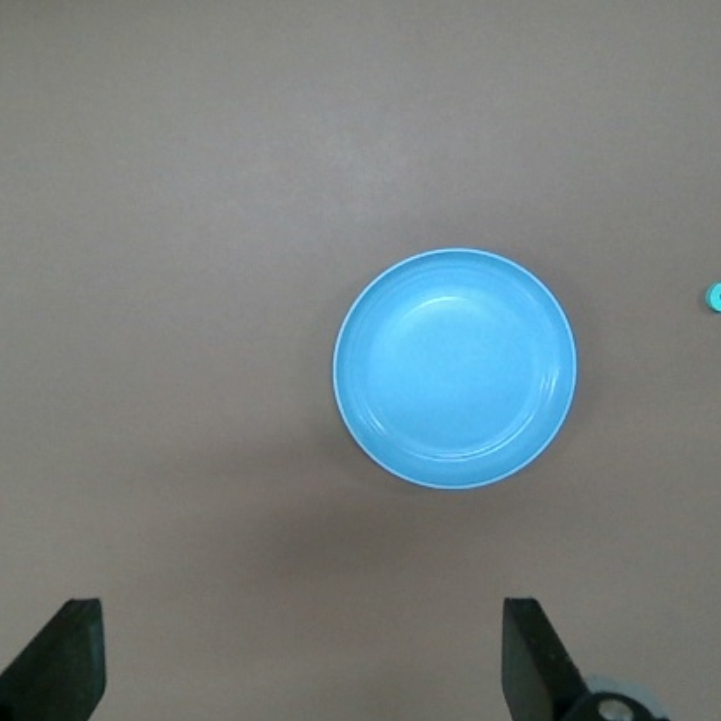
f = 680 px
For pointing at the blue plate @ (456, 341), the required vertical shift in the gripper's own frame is up.
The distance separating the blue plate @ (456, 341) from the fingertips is 42 cm.
